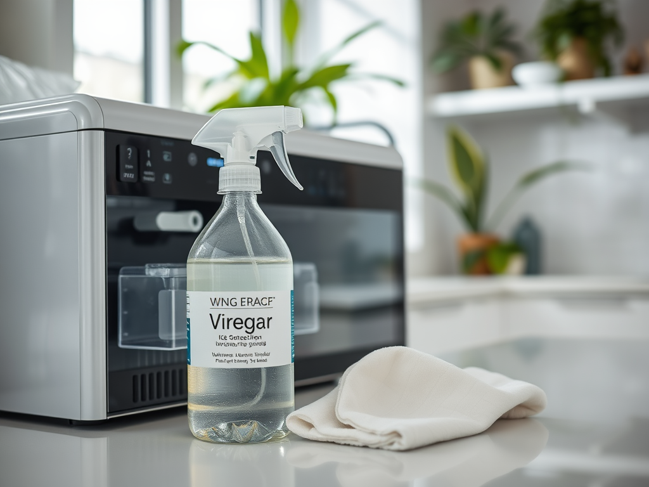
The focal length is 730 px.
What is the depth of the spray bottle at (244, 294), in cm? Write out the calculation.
Endpoints: (248, 108), (235, 442)
Real size: about 23.6 cm
Size in the image = sqrt((248 - 235)^2 + (442 - 108)^2) = 334 px
Depth = focal length * real size / size in the image = 730 * 23.6 / 334 = 51.6 cm
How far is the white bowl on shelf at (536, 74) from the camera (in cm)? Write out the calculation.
Endpoints: (512, 76), (562, 70)
Real size: about 18.5 cm
Size in the image = sqrt((562 - 512)^2 + (76 - 70)^2) = 50 px
Depth = focal length * real size / size in the image = 730 * 18.5 / 50 = 270.1 cm
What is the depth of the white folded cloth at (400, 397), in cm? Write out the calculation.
Endpoints: (286, 423), (545, 394)
Real size: about 19.6 cm
Size in the image = sqrt((545 - 286)^2 + (423 - 394)^2) = 261 px
Depth = focal length * real size / size in the image = 730 * 19.6 / 261 = 54.8 cm
